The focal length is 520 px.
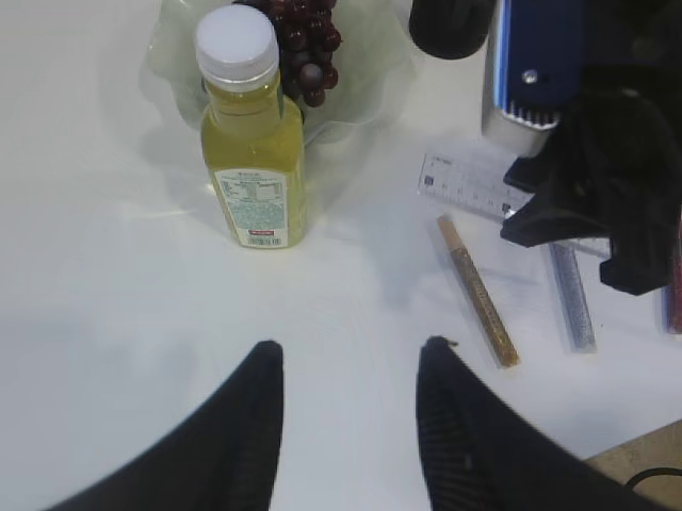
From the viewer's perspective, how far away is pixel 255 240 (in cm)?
40.6

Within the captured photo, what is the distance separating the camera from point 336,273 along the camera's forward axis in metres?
0.421

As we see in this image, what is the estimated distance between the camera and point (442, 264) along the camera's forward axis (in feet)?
1.407

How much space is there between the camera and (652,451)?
383 mm

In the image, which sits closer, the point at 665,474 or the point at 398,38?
the point at 665,474

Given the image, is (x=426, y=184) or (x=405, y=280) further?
(x=426, y=184)

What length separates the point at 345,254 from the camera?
1.404 ft

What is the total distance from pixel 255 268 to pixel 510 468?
14.22 inches

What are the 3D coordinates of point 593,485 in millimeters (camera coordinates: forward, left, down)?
(66, -32, 31)

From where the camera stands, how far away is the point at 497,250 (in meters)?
0.436

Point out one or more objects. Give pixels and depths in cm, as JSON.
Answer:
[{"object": "grape", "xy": [304, 44], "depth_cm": 40.4}, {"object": "plate", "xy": [172, 64], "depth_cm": 44.6}, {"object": "bottle", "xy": [250, 139], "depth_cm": 30.0}]

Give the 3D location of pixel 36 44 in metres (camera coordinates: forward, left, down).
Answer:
(0.505, 0.291, -0.186)

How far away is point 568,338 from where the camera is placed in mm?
408

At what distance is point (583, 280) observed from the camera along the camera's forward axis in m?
0.428

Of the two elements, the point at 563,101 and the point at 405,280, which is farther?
the point at 405,280

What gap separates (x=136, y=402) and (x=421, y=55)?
0.401 m

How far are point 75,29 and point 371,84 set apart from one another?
0.982ft

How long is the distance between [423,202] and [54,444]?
330 millimetres
